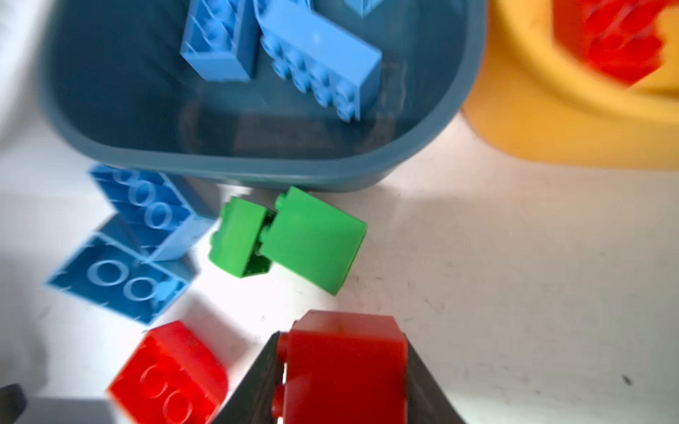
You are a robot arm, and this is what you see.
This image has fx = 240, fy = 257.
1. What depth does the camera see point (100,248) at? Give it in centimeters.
11.4
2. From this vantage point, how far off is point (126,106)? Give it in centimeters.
11.5
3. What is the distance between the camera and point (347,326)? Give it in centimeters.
8.6
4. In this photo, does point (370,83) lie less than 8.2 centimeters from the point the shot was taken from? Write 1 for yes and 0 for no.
0
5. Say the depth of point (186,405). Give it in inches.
4.2
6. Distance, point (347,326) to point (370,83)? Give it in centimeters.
10.5
